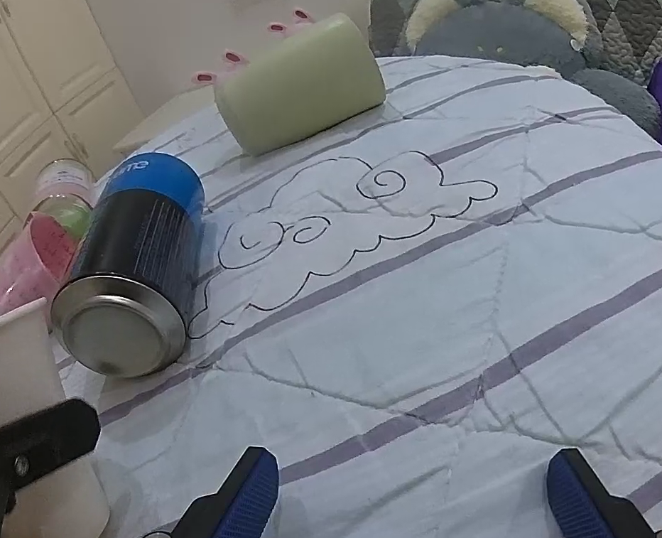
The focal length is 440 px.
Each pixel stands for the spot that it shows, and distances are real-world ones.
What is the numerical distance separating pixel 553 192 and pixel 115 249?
19.1 cm

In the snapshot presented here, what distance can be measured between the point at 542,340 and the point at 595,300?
2.7cm

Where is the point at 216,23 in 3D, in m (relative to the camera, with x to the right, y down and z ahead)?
(-0.444, -0.896, 1.377)

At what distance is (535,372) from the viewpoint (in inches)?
4.82

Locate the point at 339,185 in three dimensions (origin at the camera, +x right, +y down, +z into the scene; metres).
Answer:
(0.004, -0.046, 0.239)

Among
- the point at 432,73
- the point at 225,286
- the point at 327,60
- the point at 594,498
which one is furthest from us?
the point at 432,73

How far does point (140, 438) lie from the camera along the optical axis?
16.2 cm

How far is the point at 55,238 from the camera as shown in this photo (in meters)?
0.253

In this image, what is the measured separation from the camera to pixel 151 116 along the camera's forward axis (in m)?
1.617

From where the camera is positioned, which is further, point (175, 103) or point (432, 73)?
point (175, 103)

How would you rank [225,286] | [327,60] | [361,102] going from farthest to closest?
[361,102] > [327,60] > [225,286]

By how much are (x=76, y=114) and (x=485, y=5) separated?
173.3cm

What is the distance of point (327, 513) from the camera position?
114mm

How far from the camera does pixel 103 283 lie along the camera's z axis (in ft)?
0.515

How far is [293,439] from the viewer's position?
136mm

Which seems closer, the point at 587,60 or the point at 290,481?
the point at 290,481

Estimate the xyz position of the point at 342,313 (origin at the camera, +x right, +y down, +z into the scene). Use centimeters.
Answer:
(0.4, 1.7, 16.9)

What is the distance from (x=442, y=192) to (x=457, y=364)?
0.318 ft

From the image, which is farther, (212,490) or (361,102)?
(361,102)

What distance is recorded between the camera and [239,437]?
144 mm

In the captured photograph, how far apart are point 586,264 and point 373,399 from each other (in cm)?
9.4

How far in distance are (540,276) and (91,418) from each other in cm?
16.4

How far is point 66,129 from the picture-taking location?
1628mm
